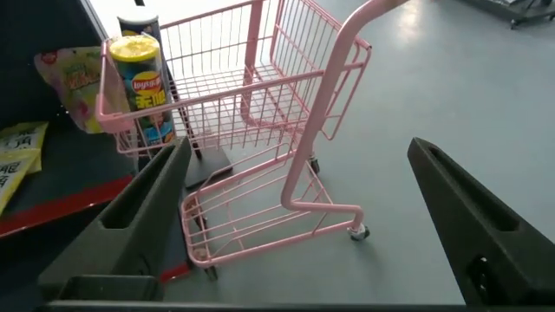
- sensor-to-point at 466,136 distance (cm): 144
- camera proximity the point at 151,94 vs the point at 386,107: point at 151,94
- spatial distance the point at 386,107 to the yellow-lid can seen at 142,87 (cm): 140
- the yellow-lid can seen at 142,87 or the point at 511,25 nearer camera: yellow-lid can seen at 142,87
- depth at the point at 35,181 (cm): 64
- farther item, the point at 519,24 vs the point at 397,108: point at 519,24
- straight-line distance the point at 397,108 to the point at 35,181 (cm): 155
